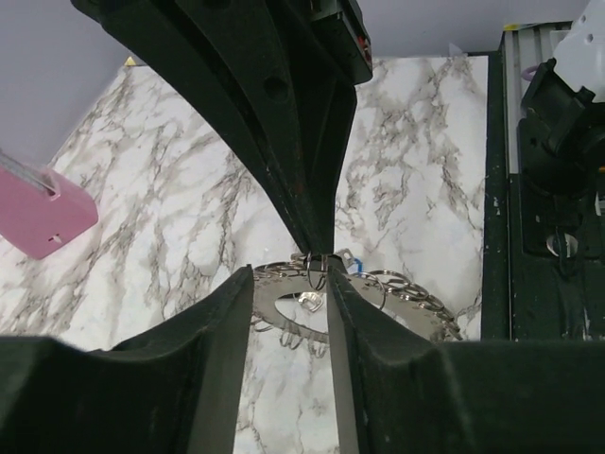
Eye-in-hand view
Which is the more distant of the spot at pixel 300,184 and the spot at pixel 544,252?
(A) the spot at pixel 544,252 (B) the spot at pixel 300,184
=> A
Range to the spot at pixel 50,130?
(A) 429 millimetres (B) 661 millimetres (C) 1019 millimetres
=> B
Please report the distance between the lens and the spot at pixel 7,222.
(A) 879 millimetres (B) 484 millimetres
=> B
Checking: how far is the spot at pixel 331,29 from my camera right now?
(A) 381 millimetres (B) 137 millimetres (C) 228 millimetres
=> B
Looking at this photo, what's the depth of the spot at pixel 211,62?
(A) 243 millimetres (B) 119 millimetres (C) 58 millimetres (D) 496 millimetres
=> B
